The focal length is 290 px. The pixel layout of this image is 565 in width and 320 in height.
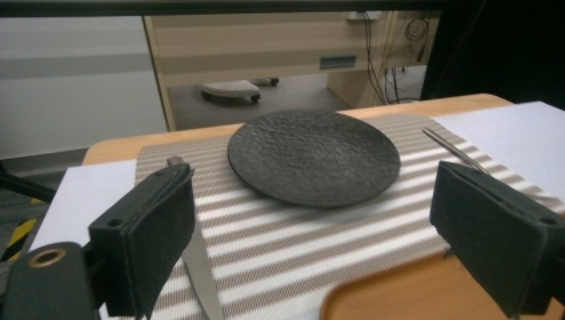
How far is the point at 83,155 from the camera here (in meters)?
1.32

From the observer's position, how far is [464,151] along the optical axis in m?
0.40

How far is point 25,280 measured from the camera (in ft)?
0.17

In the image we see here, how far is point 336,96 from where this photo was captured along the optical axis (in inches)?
81.90

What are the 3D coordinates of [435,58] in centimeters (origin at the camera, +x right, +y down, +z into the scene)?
(74.1, -49.6, 140.5)

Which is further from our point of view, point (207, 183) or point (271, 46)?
point (271, 46)

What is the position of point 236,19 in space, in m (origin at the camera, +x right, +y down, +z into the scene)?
(-0.205, -0.611, 1.256)

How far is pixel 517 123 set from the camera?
18.98 inches

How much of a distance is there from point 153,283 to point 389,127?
17.06 inches

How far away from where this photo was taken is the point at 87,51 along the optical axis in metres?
1.11

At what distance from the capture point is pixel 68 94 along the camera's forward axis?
1.17 m

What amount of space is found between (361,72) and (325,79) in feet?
2.08

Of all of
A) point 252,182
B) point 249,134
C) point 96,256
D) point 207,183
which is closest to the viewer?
point 96,256

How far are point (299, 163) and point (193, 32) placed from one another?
3.645 ft

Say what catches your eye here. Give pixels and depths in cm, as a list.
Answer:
- knife [201,267]: 23.9 cm
- dark round plate [313,156]: 36.5 cm

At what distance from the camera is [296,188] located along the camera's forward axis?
30.8cm

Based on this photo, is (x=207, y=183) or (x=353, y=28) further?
(x=353, y=28)

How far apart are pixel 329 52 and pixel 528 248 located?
154.5cm
